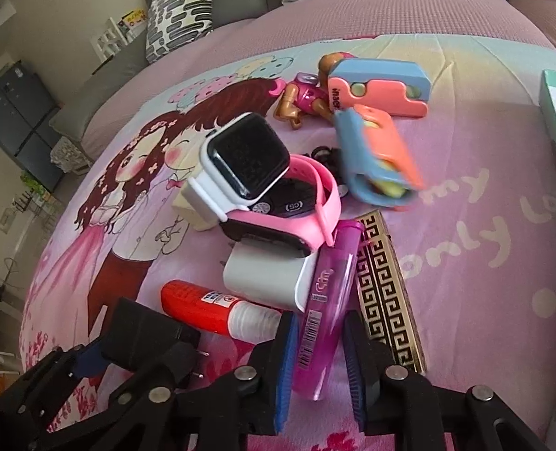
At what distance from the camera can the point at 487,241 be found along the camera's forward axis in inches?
4.26

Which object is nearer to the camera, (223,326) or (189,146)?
(223,326)

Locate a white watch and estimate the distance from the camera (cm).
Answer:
(239, 172), 11.3 cm

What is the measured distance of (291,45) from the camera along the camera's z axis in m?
0.39

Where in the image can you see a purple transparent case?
(327,312)

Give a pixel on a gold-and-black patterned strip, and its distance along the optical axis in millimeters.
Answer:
(386, 298), 110 millimeters

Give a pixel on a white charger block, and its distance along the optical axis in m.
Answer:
[265,277], 0.125 m

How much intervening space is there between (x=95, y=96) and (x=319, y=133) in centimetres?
138.5

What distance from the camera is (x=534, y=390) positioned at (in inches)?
2.47

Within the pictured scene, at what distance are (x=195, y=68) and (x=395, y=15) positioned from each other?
0.43 m

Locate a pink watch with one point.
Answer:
[294,214]

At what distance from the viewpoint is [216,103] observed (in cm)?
30.9

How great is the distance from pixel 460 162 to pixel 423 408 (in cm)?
13.8

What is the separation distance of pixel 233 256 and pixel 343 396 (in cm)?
8.3

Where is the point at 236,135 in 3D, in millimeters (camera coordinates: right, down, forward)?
(-18, -38, 114)

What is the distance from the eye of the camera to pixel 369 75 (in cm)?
15.9

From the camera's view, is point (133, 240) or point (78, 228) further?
point (78, 228)

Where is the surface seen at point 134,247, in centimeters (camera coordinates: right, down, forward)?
(-12.7, 1.7, 22.7)

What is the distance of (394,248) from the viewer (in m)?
0.13

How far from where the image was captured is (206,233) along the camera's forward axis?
0.638 ft

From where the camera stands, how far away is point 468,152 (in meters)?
0.14
